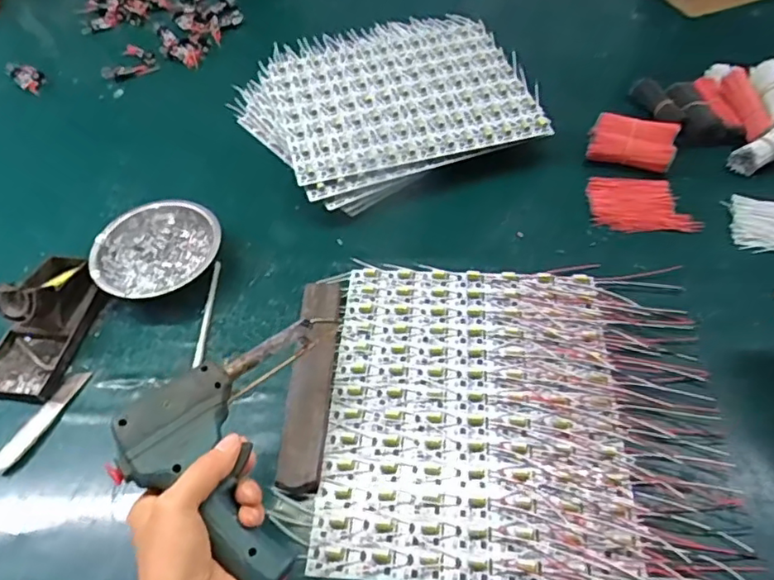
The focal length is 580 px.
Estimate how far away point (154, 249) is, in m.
0.58
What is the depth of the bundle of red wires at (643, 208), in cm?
62.7
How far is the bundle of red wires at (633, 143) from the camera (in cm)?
65.2
